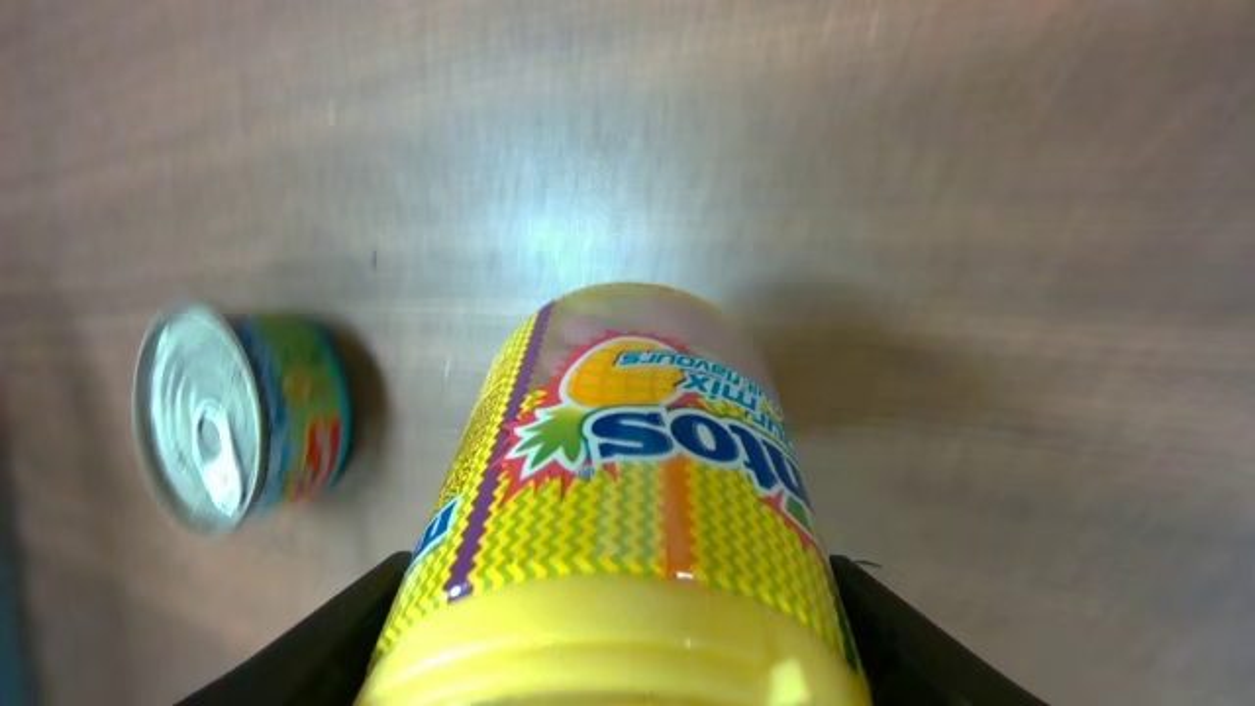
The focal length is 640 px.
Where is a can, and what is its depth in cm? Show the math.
Location: (242, 418)
Edges: (242, 316), (242, 520)
Size in pixels = 520 - 316 = 204 px
Real size: about 6.4 cm
Depth = focal length * real size / size in pixels = 640 * 6.4 / 204 = 20.1 cm
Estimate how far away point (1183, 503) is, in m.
0.114
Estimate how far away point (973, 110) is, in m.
0.125
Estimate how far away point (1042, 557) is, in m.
0.125
